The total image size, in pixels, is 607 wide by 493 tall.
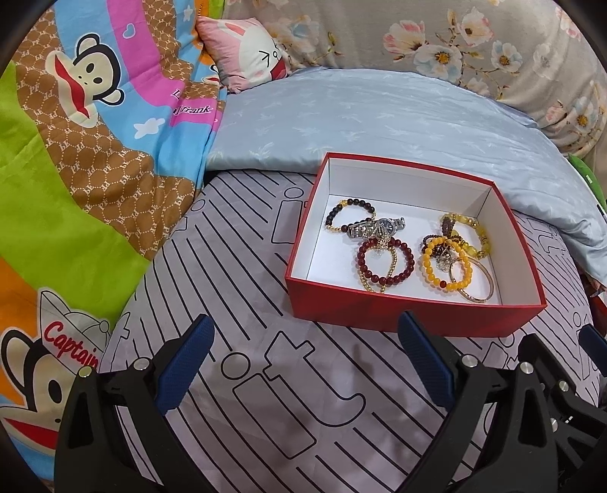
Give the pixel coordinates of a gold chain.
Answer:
(373, 286)

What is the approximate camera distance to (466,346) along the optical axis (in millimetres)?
164

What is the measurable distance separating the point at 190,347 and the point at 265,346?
0.389ft

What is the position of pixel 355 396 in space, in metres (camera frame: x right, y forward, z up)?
(0.041, 0.154, -0.118)

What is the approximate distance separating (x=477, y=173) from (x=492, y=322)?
25.9 cm

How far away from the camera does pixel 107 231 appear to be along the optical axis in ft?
0.767

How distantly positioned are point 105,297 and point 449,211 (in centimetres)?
45.4

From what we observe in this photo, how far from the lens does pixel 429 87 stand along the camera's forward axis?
0.660 m

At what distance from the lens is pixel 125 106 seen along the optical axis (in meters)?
0.283

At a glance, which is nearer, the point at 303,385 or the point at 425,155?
the point at 303,385

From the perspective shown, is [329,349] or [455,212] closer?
[329,349]

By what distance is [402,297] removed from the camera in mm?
137

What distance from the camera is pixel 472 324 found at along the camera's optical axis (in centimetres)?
14.8

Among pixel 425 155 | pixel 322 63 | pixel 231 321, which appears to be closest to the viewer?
pixel 231 321

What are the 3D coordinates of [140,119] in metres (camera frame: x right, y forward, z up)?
(-0.310, 0.315, 0.241)

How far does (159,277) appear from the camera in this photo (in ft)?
0.775

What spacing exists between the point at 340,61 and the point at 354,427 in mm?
1148

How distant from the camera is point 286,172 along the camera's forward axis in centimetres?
35.2
